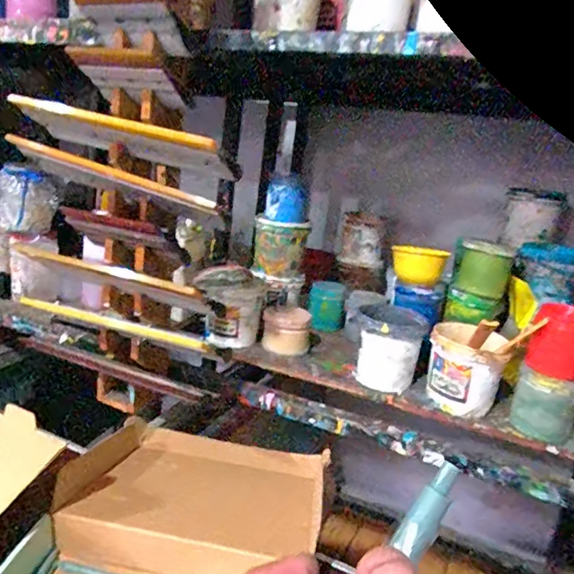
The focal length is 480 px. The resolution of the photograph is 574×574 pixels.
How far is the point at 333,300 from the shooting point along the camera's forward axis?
1124 mm

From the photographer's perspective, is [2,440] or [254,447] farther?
[254,447]

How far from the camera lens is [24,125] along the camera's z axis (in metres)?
0.716

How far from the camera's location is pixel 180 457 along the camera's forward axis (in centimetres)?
75.9

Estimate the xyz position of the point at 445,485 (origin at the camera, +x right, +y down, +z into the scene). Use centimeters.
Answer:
(23.4, 29.2, 73.6)

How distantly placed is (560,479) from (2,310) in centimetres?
106.4

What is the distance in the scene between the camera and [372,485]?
756 mm

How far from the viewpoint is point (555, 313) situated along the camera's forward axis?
0.773 metres

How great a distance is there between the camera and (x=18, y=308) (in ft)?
3.320

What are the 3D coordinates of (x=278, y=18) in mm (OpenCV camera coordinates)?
(-13, -435, 763)

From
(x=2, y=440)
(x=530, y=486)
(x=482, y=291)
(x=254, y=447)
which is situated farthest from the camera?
(x=482, y=291)

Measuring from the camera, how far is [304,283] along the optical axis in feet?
3.497

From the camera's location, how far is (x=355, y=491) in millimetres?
757

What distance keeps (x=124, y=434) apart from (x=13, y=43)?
2.394 feet

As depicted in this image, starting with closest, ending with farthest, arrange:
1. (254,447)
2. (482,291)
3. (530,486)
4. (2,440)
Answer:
1. (2,440)
2. (530,486)
3. (254,447)
4. (482,291)

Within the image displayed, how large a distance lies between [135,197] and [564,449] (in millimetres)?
746

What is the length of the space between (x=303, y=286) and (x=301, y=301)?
0.036m

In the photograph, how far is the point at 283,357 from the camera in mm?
942

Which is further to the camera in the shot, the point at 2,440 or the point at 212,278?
the point at 212,278

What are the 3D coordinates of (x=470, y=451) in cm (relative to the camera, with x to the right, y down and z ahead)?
(27.1, 24.3, 73.7)

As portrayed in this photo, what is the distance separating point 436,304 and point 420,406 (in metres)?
0.217

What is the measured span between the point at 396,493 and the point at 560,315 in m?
0.374

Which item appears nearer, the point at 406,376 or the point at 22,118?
the point at 22,118
